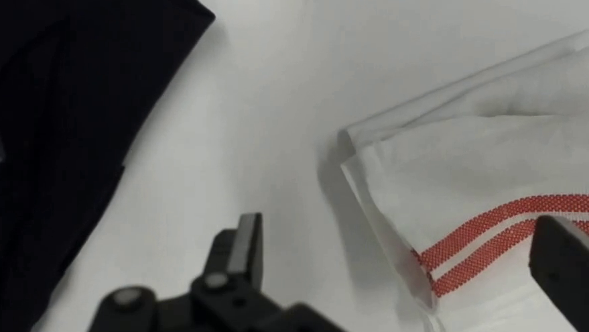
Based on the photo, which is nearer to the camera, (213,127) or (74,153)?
(74,153)

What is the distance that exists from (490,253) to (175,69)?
0.19 metres

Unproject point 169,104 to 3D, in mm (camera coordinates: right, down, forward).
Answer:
(-72, -35, 284)

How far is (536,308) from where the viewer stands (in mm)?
316

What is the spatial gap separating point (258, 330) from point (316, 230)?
212 mm

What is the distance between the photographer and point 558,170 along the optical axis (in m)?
0.24

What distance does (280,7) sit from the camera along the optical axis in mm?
267

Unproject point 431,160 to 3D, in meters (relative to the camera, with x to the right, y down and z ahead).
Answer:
(0.070, -0.003, 0.251)

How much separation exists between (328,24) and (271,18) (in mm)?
31

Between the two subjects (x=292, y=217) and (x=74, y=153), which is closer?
(x=74, y=153)

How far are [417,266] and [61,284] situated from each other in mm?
226

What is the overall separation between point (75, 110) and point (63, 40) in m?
0.03

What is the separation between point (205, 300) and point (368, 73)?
0.639ft

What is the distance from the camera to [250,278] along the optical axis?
0.12 m

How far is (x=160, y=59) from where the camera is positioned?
0.798ft

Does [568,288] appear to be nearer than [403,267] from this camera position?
Yes

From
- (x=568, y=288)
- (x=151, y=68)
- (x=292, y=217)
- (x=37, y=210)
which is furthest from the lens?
(x=292, y=217)

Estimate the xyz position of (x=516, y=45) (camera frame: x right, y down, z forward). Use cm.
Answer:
(12.1, -6.6, 26.9)

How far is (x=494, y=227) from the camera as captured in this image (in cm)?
24.7

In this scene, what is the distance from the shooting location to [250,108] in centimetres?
28.3

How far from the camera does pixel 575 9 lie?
263 millimetres

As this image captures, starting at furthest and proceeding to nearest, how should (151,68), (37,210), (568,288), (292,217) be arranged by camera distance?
1. (292,217)
2. (37,210)
3. (151,68)
4. (568,288)

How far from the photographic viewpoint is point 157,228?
0.31m
